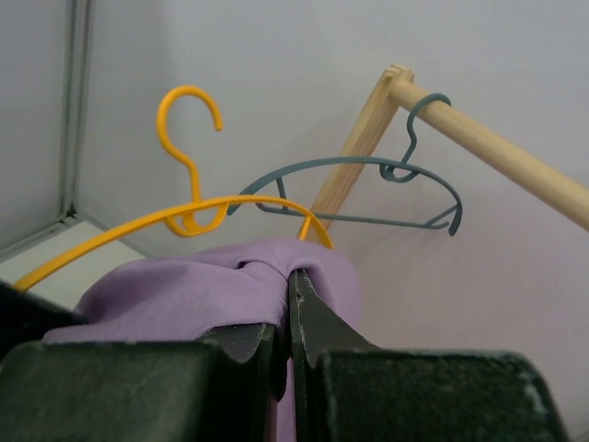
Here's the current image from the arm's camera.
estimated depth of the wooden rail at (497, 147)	35.2 centimeters
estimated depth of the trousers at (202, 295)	12.1 centimeters
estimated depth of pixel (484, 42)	47.9 centimeters
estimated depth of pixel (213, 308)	11.4 centimeters
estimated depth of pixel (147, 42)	63.2 centimeters
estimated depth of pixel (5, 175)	67.7 centimeters
